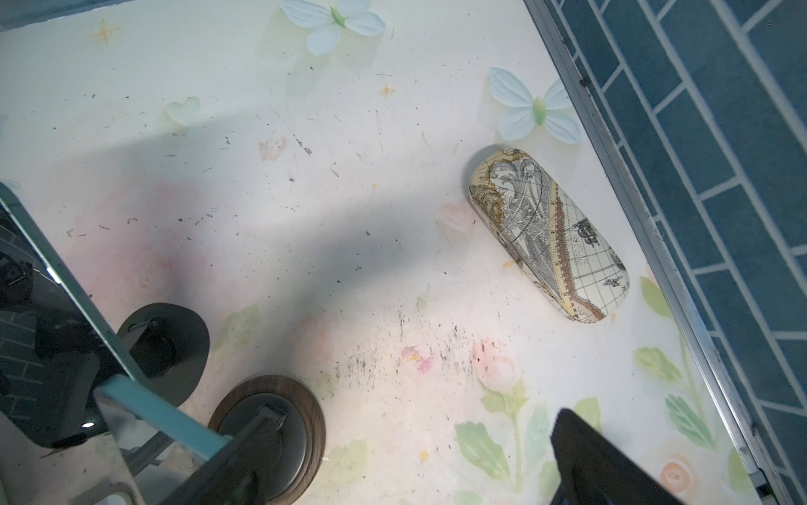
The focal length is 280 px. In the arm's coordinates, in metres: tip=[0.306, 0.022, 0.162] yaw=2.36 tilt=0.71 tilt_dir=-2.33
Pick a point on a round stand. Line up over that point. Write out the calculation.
Round stand: pixel (275, 392)
Going straight down, the gripper lands at: (409, 374)
Error right in the picture ≈ -0.110 m
Error up in the picture ≈ -0.012 m
Picture right, in the arm's axes = (cos(yaw), sin(yaw)) = (cos(2.36), sin(2.36)) = (-0.710, 0.704)
Picture up, in the arm's axes = (-sin(yaw), cos(yaw)) = (-0.704, -0.710)
Move = error right × picture right + error up × picture up = -0.110 × (-0.710, 0.704) + (-0.012) × (-0.704, -0.710) = (0.087, -0.069) m
Target = tip + move = (0.306, 0.022) + (0.087, -0.069) = (0.393, -0.047) m
Length of the move = √(0.087² + (-0.069)²) = 0.111 m
Lined up to begin with (within 0.02 m)? 0.111 ≥ 0.02, so no
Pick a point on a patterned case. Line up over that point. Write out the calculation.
Patterned case: pixel (544, 232)
Going straight down, the gripper lands at: (409, 374)
Error right in the picture ≈ 0.111 m
Error up in the picture ≈ 0.106 m
Picture right, in the arm's axes = (cos(yaw), sin(yaw)) = (cos(2.36), sin(2.36)) = (-0.710, 0.704)
Picture up, in the arm's axes = (-sin(yaw), cos(yaw)) = (-0.704, -0.710)
Move = error right × picture right + error up × picture up = 0.111 × (-0.710, 0.704) + 0.106 × (-0.704, -0.710) = (-0.153, 0.003) m
Target = tip + move = (0.306, 0.022) + (-0.153, 0.003) = (0.153, 0.025) m
Length of the move = √((-0.153)² + 0.003²) = 0.153 m
Lined up to begin with (within 0.02 m)? 0.153 ≥ 0.02, so no
